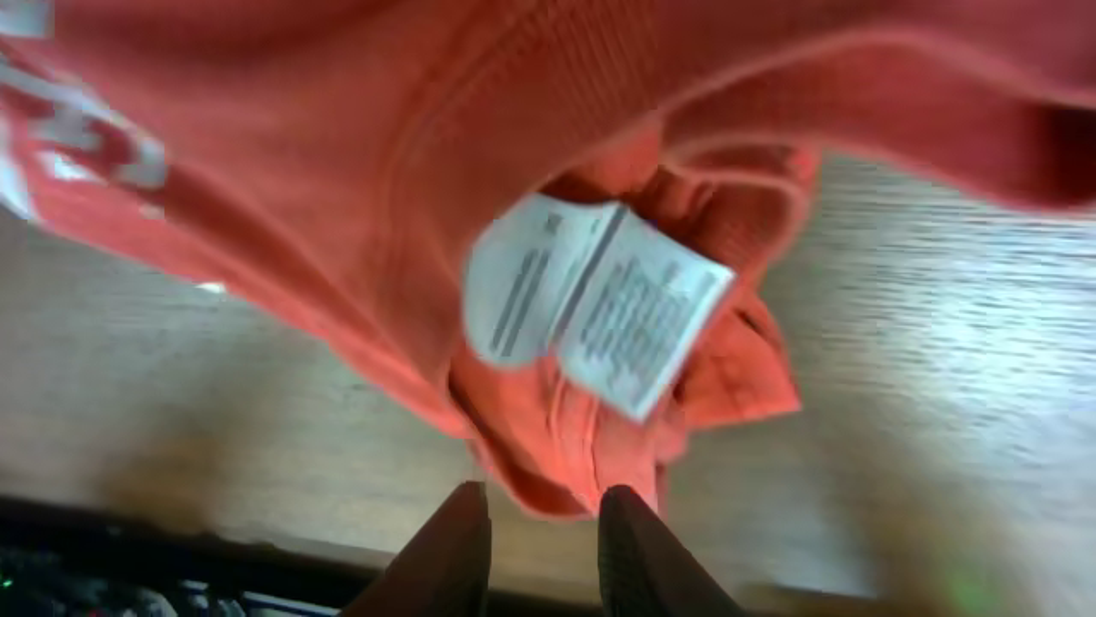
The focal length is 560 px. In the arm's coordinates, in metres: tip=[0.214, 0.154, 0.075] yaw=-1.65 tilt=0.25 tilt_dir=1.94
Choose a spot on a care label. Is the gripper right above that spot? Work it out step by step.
Care label: pixel (542, 292)
Going straight down, the gripper lands at: (589, 348)
Offset right in the image ≈ -0.012 m
Offset up in the image ≈ 0.012 m
Image right, in the arm's axes = (cos(yaw), sin(yaw)) = (cos(-1.65), sin(-1.65)) = (-0.079, -0.997)
Image up, in the arm's axes = (-sin(yaw), cos(yaw)) = (0.997, -0.079)
Move = offset right × image right + offset up × image up = -0.012 × (-0.079, -0.997) + 0.012 × (0.997, -0.079) = (0.013, 0.011) m
New position = tip + move = (0.214, 0.154) + (0.013, 0.011) = (0.227, 0.165) m
Distance to move = √(0.013² + 0.011²) = 0.017 m
Lined up (within 0.02 m)? 0.017 < 0.02, so yes
